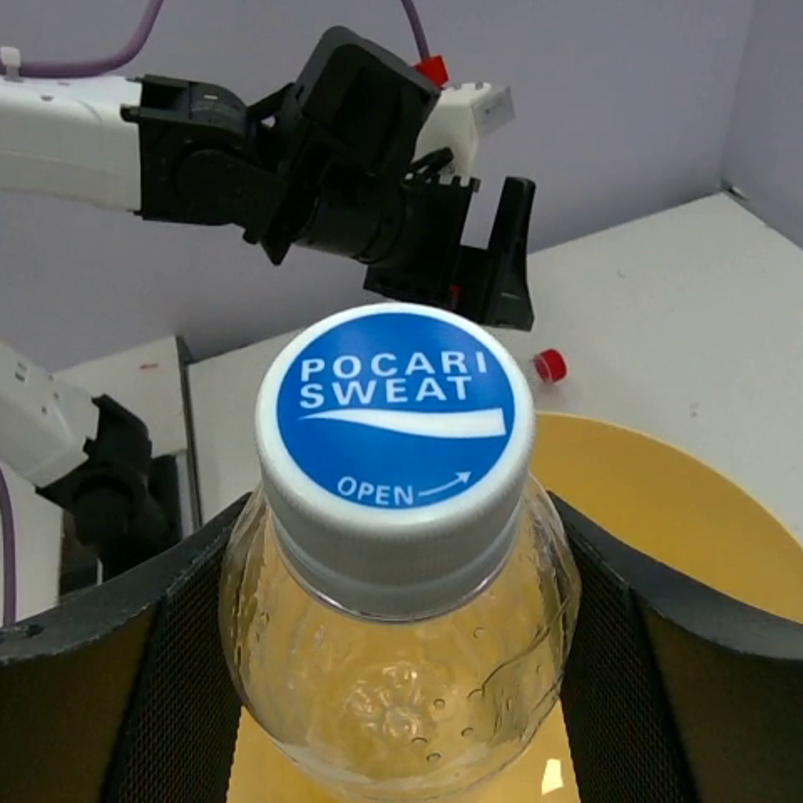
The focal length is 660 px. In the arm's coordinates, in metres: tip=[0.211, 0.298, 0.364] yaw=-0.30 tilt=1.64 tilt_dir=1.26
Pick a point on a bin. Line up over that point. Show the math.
Bin: at (730, 536)
Spot straight below the gripper: below the image
Error right in the image: about 0.116 m
Error up in the image: about 0.061 m
Image right, in the arm's axes = (cos(yaw), sin(yaw)) = (cos(-0.30), sin(-0.30)) = (0.955, -0.296)
Image up, in the arm's axes = (-sin(yaw), cos(yaw)) = (0.296, 0.955)
Move = error right * image right + error up * image up = 0.116 * (0.955, -0.296) + 0.061 * (0.296, 0.955) = (0.129, 0.024) m
Target = tip + move = (0.211, 0.298) + (0.129, 0.024) = (0.340, 0.322) m
Distance to move = sqrt(0.129^2 + 0.024^2) = 0.131 m
Already lined up (within 0.02 m)? 0.131 >= 0.02, so no
